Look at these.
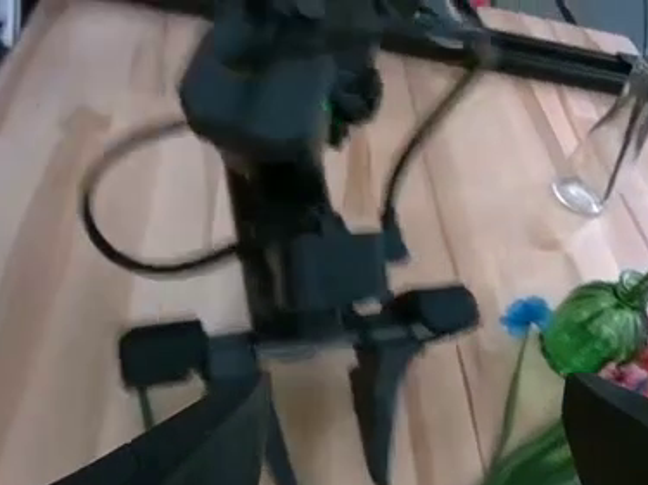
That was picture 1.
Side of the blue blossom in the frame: right.
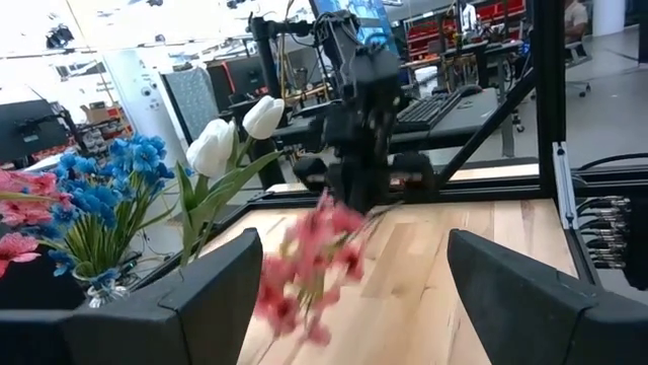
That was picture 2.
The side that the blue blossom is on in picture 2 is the left.
